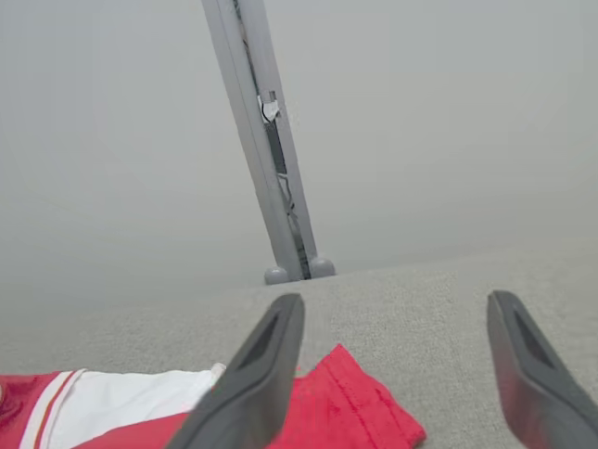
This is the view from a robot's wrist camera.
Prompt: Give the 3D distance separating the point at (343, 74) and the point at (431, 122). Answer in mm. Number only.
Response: 140

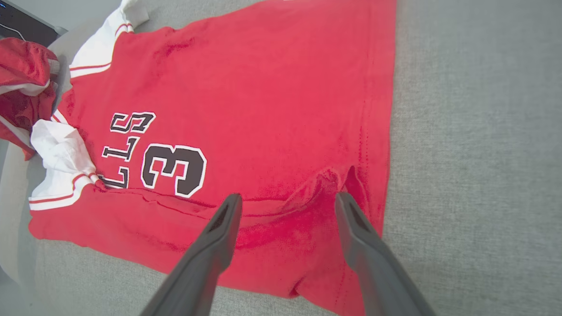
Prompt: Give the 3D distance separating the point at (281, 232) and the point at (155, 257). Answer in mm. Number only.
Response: 112

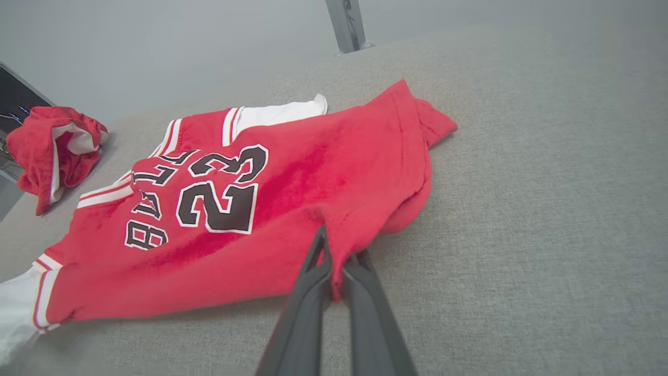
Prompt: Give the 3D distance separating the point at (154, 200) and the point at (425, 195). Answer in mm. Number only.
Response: 222

